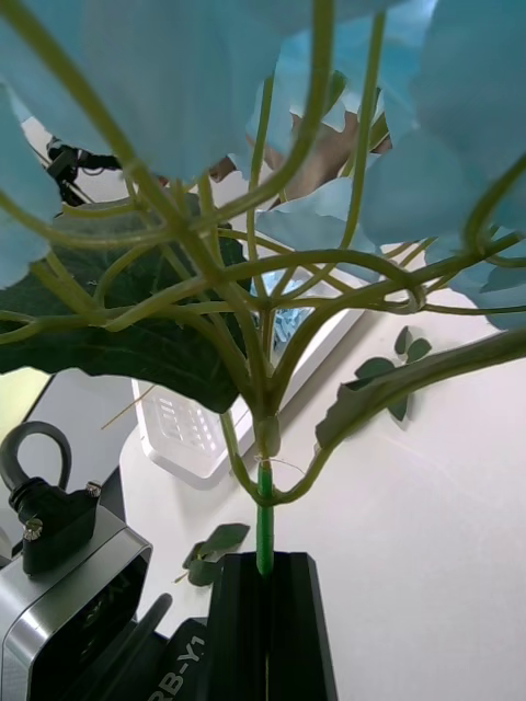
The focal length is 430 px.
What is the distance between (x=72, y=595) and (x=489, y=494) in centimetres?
33.3

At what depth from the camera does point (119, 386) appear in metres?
2.334

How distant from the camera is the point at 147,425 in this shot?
0.611 meters

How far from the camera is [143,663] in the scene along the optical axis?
14.8cm

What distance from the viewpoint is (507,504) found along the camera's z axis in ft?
1.085

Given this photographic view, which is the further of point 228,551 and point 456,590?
point 228,551

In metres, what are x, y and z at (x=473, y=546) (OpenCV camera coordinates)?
(0.169, 0.152, 0.333)

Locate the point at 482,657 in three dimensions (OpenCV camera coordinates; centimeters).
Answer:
(15.5, 21.0, 29.3)

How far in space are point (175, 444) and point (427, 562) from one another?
365 millimetres

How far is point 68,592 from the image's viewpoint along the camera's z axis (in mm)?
117

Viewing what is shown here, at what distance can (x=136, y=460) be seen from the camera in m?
0.857

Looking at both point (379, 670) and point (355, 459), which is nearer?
point (379, 670)

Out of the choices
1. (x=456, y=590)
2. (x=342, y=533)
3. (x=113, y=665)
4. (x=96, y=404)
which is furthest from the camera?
(x=96, y=404)

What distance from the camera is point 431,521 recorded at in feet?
1.206

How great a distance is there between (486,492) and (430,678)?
0.466ft

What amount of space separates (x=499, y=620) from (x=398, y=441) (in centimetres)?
16.9

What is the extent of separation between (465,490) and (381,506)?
0.265 ft

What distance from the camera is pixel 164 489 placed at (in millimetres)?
717

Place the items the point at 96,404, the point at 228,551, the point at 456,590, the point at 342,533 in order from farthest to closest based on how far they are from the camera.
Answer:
the point at 96,404 → the point at 228,551 → the point at 342,533 → the point at 456,590

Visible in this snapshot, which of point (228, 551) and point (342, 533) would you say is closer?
point (342, 533)

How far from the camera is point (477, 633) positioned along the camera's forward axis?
302 mm

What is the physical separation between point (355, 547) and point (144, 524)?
42.4cm

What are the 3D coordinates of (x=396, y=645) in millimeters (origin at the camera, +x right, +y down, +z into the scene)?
(110, 232, 337)
